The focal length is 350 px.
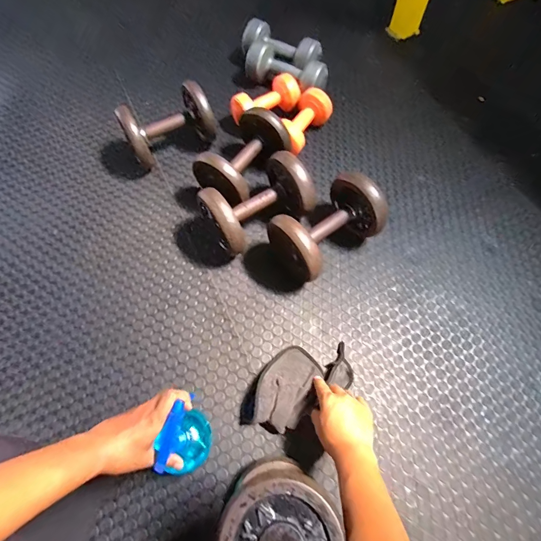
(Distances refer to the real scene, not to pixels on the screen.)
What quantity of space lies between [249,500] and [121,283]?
0.494 meters

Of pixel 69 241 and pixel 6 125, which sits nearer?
pixel 69 241

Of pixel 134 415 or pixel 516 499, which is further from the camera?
pixel 516 499

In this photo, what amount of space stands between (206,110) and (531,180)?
2.542ft

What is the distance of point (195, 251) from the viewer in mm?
742

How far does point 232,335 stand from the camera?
67.5cm

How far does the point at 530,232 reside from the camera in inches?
30.12

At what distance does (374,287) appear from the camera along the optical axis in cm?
71.6

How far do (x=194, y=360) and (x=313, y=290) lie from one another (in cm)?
27.4

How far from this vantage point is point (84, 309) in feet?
2.268

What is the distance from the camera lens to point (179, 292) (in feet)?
2.336

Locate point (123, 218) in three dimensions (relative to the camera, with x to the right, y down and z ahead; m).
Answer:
(-0.330, -0.117, 0.778)

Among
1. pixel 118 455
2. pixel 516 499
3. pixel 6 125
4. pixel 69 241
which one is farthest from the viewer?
pixel 6 125

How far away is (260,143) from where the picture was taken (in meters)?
0.778

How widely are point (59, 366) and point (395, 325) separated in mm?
642

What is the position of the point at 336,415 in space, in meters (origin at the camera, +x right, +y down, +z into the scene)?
(0.098, 0.216, 0.517)

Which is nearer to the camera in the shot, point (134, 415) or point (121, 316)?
point (134, 415)

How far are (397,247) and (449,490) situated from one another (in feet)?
1.480

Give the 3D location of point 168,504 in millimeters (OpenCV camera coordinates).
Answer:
(-165, 378, 561)

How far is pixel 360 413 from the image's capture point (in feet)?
1.700

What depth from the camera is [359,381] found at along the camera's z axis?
643 mm

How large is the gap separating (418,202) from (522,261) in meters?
0.244

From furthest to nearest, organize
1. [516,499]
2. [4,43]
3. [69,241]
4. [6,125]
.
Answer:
[4,43]
[6,125]
[69,241]
[516,499]
